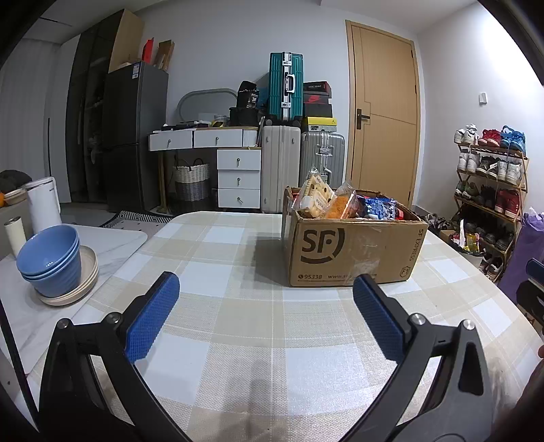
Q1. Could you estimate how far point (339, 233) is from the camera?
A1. around 26.2 centimeters

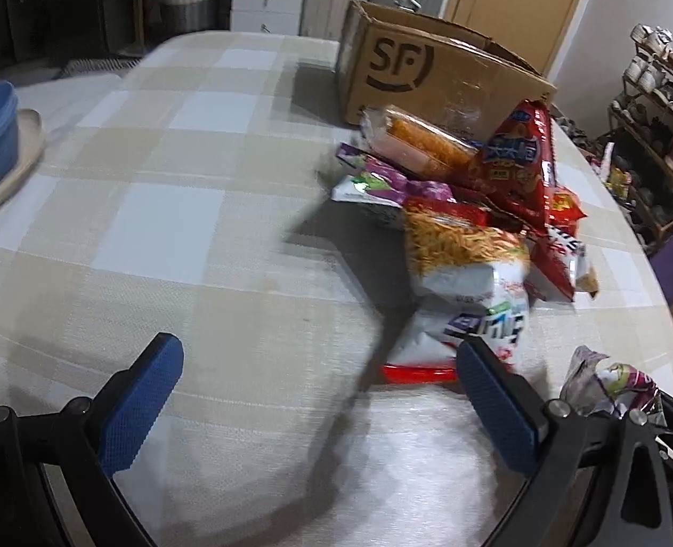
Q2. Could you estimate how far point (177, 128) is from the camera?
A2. around 28.6 centimeters

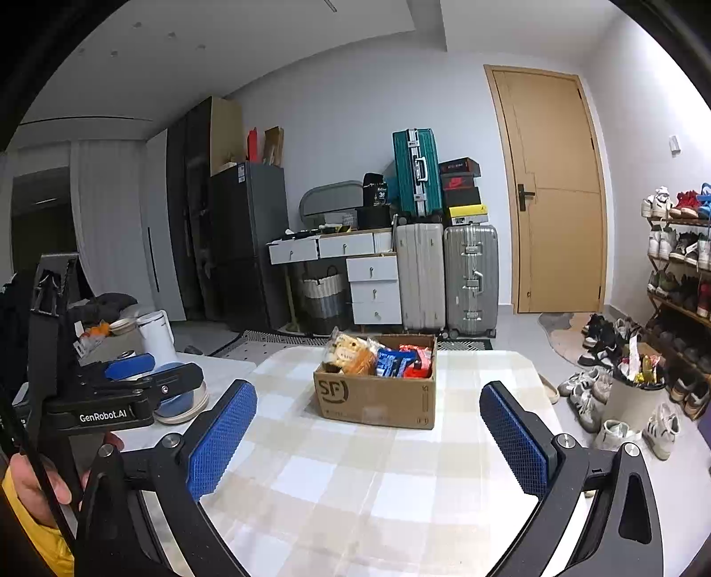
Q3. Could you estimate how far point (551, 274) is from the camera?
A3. around 199.2 centimeters

